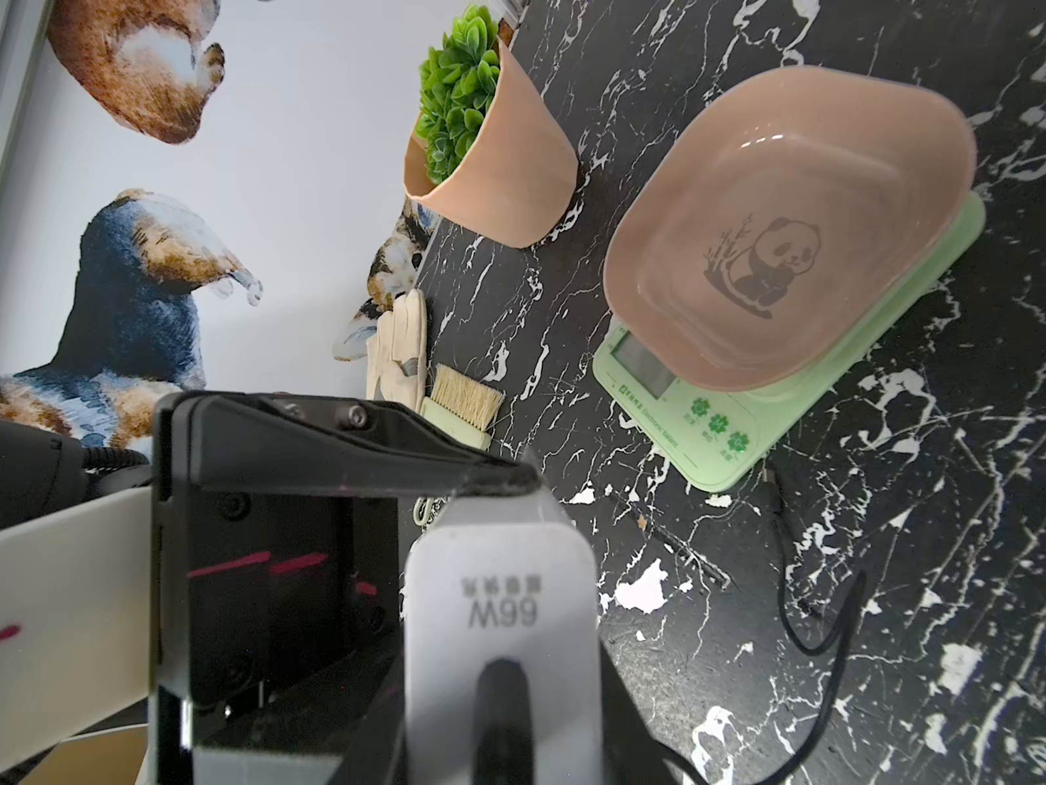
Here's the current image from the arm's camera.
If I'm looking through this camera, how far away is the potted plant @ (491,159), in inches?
13.6 in

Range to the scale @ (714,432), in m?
0.259 m

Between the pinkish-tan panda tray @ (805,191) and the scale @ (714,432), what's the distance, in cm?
13.0 cm

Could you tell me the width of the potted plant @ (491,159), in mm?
140 mm

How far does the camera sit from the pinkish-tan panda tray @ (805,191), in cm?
23.5 cm

